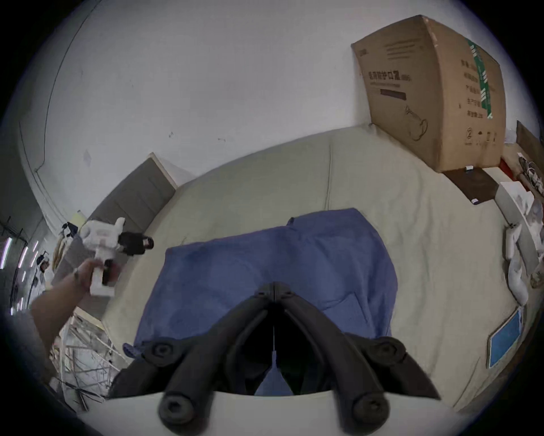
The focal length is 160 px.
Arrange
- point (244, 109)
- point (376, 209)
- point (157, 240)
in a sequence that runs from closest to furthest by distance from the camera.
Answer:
point (376, 209)
point (157, 240)
point (244, 109)

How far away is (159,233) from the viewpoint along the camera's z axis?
691 millimetres

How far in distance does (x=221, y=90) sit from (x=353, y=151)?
0.781 metres

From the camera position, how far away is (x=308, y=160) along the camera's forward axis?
2.000 feet

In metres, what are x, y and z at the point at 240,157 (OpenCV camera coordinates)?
(-0.205, -0.404, 1.006)

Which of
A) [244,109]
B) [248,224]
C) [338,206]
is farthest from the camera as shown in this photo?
[244,109]

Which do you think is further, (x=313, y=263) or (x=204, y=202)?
(x=204, y=202)

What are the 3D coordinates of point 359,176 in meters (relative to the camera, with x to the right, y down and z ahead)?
(0.264, -0.123, 0.427)

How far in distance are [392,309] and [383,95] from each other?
2.682ft

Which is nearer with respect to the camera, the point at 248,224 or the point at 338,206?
the point at 338,206

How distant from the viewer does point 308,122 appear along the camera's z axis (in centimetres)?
80.7

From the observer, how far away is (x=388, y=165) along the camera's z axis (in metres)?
0.419

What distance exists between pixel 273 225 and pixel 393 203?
12.28 inches

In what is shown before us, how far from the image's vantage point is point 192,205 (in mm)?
743

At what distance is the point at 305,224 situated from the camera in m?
0.364

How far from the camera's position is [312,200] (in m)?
0.432

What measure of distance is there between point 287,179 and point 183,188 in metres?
0.886

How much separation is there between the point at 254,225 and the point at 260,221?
0.022m

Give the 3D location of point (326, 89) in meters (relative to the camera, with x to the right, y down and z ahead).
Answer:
(0.297, -0.693, 0.657)

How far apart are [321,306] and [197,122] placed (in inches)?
44.08

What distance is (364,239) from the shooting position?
280mm

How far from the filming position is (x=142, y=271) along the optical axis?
51.6 cm

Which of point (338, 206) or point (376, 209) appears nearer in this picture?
point (376, 209)
